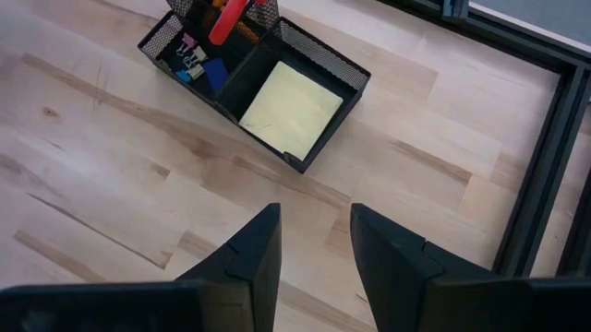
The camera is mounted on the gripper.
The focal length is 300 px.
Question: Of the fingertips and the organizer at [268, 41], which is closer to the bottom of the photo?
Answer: The fingertips are closer to the bottom edge than the organizer at [268, 41].

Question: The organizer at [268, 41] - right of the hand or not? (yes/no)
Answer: no

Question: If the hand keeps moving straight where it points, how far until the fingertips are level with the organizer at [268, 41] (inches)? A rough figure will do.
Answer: 8in from the fingertips.

